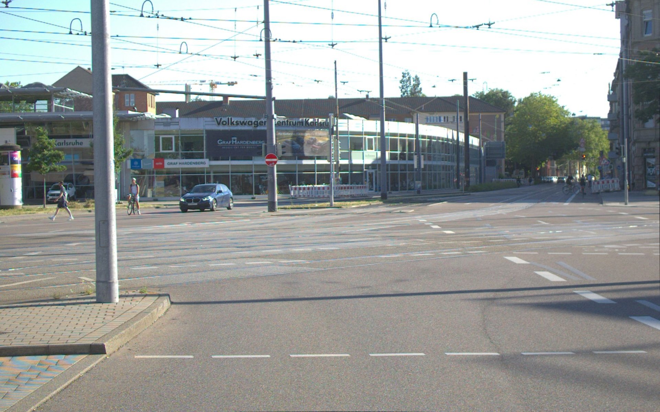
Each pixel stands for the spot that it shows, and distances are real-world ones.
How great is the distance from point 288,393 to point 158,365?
1689 millimetres

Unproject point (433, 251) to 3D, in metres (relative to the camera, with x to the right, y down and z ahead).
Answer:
(2.20, 1.03, 24.50)

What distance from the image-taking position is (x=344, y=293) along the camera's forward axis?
16.4m

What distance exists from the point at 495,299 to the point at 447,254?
7.58m

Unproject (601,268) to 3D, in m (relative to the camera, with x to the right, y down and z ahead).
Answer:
(4.75, 1.15, 20.47)

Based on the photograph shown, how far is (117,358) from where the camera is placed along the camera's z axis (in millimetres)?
10215

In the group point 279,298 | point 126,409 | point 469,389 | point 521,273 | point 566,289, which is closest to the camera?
point 126,409

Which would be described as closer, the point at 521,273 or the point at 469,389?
the point at 469,389

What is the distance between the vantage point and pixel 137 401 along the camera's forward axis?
830 centimetres

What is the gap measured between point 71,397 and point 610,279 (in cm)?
1207

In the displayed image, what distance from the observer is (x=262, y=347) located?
11.0 metres

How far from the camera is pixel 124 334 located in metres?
11.0

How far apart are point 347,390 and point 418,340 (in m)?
3.05

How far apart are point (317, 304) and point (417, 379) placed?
18.5ft

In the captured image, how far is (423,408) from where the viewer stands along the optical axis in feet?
26.6

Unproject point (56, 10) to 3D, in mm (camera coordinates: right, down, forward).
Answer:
(-5914, -4156, 25689)

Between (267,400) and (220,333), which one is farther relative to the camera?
(220,333)

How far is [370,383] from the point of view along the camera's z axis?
9135mm

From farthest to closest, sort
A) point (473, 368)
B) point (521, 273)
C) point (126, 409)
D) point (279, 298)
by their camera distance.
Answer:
point (521, 273)
point (279, 298)
point (473, 368)
point (126, 409)

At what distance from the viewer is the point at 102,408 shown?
26.4ft

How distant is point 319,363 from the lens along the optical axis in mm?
10144

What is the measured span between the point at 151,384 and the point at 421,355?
110 inches

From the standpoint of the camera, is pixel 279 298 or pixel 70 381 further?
pixel 279 298
